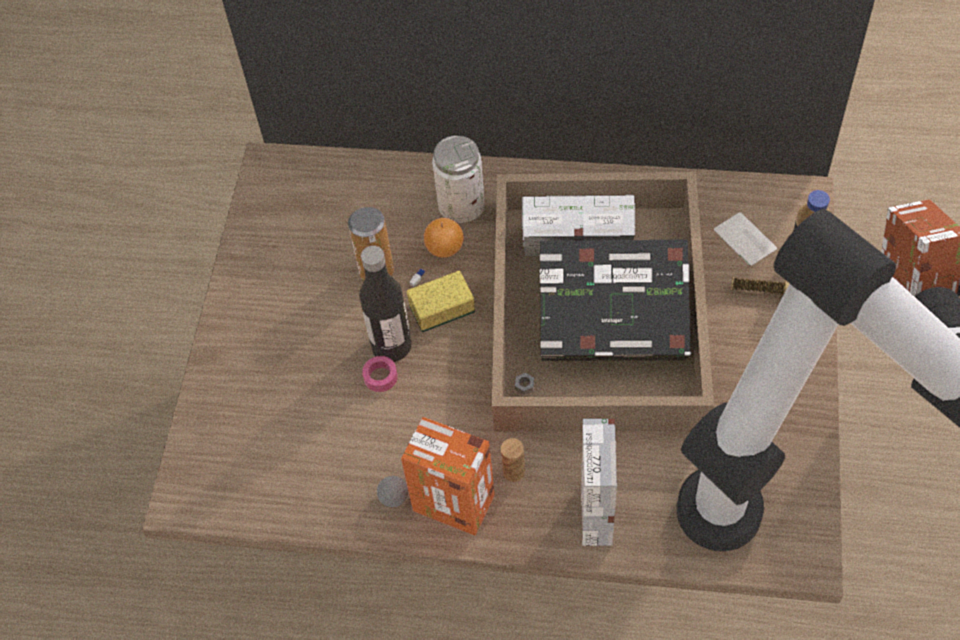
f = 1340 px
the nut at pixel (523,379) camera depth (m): 1.9
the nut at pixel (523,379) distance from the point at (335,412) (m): 0.3
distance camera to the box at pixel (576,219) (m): 1.9
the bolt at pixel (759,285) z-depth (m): 2.0
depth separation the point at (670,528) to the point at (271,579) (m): 0.8
